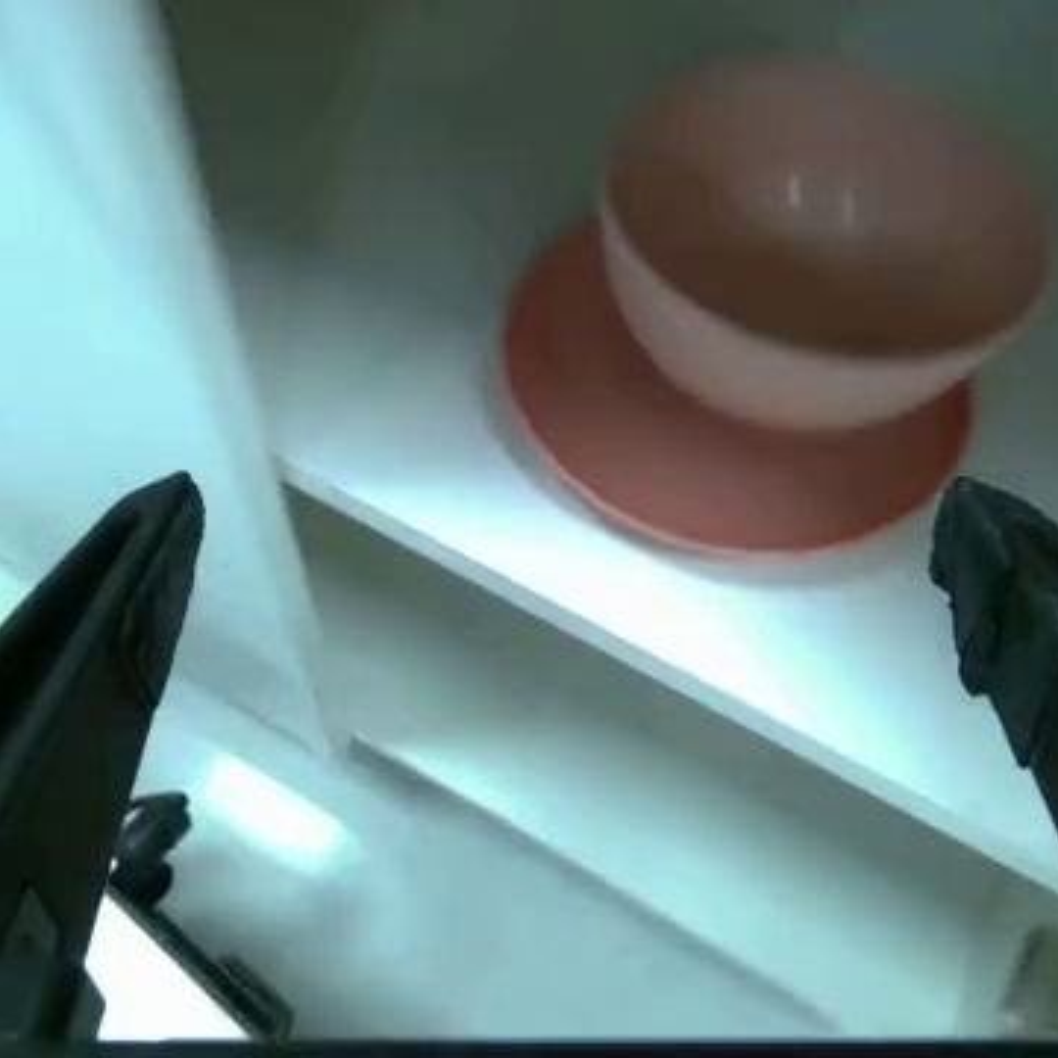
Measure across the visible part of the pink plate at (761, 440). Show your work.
Actual size: about 13.8 cm
Edges: (508, 332), (915, 507)
Size in pixels = sqrt((915 - 508)^2 + (507 - 332)^2) = 443 px
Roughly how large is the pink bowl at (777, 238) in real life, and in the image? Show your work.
Actual size: about 12.2 cm
Edges: (608, 180), (1019, 323)
Size in pixels = sqrt((1019 - 608)^2 + (323 - 180)^2) = 435 px
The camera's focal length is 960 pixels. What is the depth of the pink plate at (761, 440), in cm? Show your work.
Depth = focal length * actual size / size in pixels = 960 * 13.8 / 443 = 29.9 cm
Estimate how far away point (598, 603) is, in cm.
28.4
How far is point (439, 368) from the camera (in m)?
0.324
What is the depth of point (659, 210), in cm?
30.4
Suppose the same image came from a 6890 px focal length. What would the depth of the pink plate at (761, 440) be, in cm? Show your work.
Depth = focal length * actual size / size in pixels = 6890 * 13.8 / 443 = 214.6 cm
